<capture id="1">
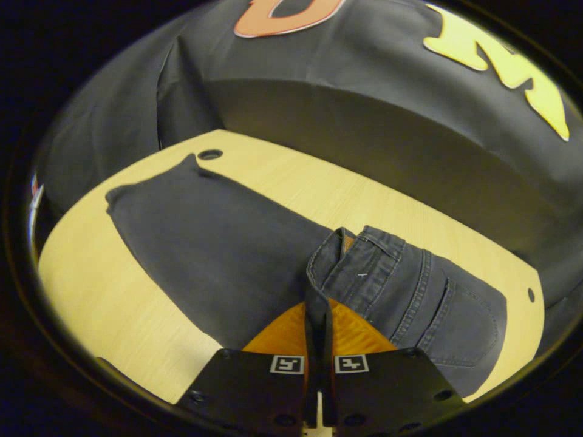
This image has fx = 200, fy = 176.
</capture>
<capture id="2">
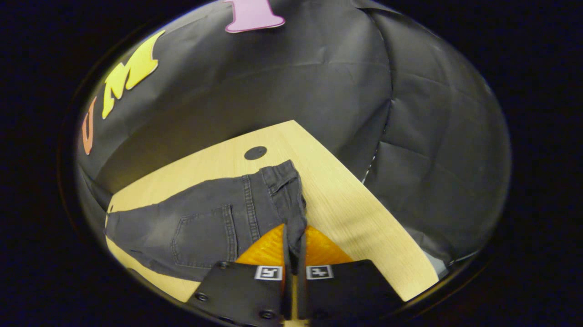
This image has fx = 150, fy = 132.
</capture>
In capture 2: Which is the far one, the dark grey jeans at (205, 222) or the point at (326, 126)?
The point at (326, 126).

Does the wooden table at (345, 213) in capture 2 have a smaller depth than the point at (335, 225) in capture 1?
Yep.

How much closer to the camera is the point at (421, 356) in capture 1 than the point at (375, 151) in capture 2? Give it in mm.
534 mm.

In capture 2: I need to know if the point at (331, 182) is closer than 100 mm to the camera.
Nope.

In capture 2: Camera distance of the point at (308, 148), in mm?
298 mm.

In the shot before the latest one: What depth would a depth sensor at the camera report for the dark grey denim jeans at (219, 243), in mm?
199 mm.

